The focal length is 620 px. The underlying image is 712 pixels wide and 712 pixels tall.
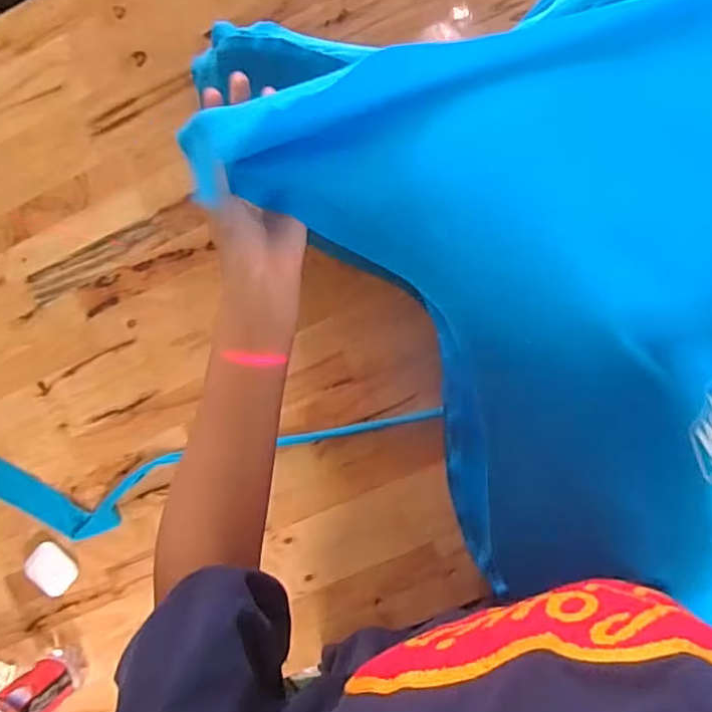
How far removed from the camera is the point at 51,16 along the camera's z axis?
70.0 centimetres

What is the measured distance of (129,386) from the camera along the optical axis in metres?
0.715

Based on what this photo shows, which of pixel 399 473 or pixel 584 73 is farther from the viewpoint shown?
pixel 399 473

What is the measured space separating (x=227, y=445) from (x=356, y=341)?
251mm

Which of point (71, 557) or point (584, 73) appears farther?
point (71, 557)

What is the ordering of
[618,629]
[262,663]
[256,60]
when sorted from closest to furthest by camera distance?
[618,629]
[262,663]
[256,60]

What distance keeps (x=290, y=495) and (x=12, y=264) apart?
0.402 meters

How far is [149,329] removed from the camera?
700 mm

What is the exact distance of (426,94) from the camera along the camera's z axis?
1.383ft

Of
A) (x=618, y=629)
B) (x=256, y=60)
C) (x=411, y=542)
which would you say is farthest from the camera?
(x=411, y=542)

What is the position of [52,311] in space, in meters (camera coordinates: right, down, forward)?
(-0.333, -0.050, 0.709)

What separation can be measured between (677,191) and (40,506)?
713mm

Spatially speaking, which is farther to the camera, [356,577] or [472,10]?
[356,577]

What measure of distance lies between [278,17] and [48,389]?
478 mm

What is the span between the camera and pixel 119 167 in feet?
2.261

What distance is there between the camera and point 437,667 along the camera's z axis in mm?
327

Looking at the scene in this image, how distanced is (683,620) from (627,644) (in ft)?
0.174

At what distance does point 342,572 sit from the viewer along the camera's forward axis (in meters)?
0.685

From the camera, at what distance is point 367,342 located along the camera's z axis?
2.154 feet

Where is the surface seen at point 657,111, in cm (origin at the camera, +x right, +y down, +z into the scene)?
(20.4, -16.5, 39.7)

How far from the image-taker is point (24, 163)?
720 millimetres

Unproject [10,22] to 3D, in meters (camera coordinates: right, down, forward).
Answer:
(-0.389, -0.380, 0.718)

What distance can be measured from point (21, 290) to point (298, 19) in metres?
0.422
